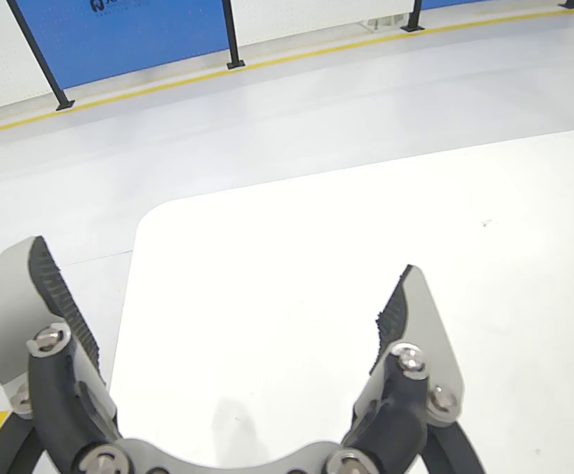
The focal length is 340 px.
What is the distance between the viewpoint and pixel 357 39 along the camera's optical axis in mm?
2690

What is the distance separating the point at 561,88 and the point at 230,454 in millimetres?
2473

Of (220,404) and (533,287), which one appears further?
(533,287)

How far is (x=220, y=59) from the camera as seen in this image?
99.58 inches

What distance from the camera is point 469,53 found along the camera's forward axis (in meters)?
2.347

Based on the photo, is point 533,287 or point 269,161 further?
point 269,161

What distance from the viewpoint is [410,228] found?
0.373 metres

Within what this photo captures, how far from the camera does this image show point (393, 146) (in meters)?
1.678

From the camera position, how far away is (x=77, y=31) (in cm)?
206.7

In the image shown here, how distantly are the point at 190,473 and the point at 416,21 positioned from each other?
10.568 ft

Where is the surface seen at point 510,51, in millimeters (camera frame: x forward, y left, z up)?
(2326, -1410, 1173)

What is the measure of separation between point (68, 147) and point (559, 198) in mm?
2329

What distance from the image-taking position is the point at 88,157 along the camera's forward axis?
1.830 metres

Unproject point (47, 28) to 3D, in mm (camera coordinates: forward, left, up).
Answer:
(1989, 1588, 1414)

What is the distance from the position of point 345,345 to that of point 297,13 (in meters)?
2.739

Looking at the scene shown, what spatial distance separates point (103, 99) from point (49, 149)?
68.9 cm

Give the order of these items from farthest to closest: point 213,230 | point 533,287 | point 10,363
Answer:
point 213,230
point 533,287
point 10,363

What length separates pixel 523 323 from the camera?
0.294m

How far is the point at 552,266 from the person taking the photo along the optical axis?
335 mm

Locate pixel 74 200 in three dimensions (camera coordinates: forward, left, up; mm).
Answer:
(1557, 1085, 193)

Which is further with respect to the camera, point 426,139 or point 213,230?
point 426,139

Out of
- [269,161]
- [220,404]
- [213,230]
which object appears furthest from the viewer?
[269,161]

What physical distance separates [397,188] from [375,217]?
58 millimetres
